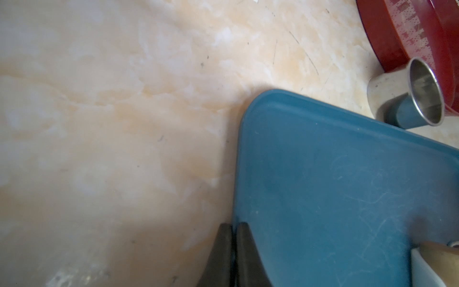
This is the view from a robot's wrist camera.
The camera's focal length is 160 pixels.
[request] Does the end effector have to travel left to line up with the blue tray seen at <348, 186>?
[reply] no
[request] What's the approach distance from the fingertips to the blue tray seen at <348, 186>? Roughly is fine.
[reply] 0.04 meters
